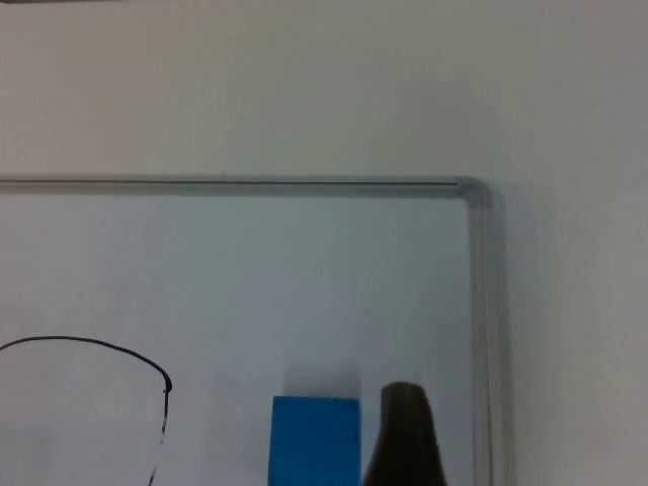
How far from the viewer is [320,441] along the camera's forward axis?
1.136ft

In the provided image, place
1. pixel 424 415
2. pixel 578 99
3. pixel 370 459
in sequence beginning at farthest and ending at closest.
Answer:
pixel 578 99, pixel 370 459, pixel 424 415

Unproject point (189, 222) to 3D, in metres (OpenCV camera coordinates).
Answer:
(-0.099, -0.029, 0.461)

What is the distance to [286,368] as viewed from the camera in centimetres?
41.4

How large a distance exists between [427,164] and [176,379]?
23.8 centimetres

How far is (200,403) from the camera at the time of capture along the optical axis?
41.1cm

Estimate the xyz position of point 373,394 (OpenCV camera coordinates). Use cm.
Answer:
(3.3, 8.7, 40.2)

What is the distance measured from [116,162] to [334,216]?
0.184 metres

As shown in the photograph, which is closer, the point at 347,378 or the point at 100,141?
the point at 347,378

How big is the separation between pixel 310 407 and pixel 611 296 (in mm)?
215

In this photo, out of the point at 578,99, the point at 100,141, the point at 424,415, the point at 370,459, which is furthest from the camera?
the point at 100,141

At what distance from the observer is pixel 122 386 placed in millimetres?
421

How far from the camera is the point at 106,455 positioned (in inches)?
15.94

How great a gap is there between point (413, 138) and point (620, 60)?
17.1 cm

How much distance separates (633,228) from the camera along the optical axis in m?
0.428

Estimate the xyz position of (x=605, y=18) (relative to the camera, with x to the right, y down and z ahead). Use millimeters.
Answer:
(225, -193, 496)

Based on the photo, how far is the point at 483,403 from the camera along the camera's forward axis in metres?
0.394

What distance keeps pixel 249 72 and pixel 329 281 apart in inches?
7.91

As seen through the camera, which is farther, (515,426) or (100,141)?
(100,141)

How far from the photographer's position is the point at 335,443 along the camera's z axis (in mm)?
345

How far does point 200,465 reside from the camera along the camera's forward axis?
1.301 ft

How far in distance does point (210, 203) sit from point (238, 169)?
3.6cm

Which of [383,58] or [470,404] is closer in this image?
[470,404]
